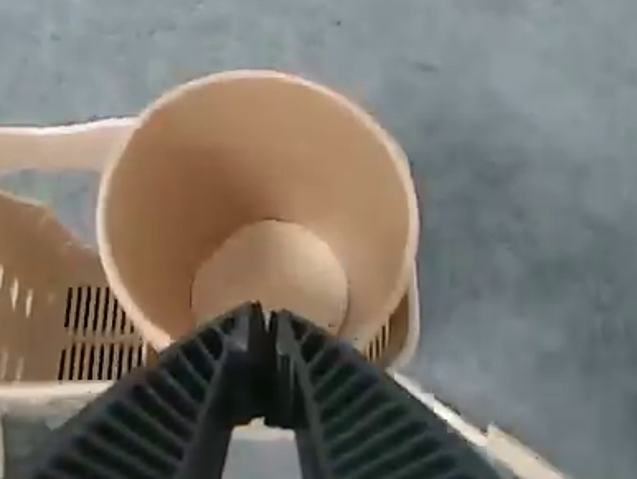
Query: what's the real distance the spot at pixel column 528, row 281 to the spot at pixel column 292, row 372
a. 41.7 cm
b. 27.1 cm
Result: b
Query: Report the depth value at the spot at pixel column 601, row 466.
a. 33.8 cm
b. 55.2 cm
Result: a
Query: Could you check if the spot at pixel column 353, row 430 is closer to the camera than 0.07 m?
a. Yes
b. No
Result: b
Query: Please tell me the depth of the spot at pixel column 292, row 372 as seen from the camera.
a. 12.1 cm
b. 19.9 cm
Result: a
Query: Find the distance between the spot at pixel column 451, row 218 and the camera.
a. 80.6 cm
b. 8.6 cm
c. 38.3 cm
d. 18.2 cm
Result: c
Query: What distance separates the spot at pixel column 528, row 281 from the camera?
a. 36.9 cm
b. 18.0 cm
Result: a
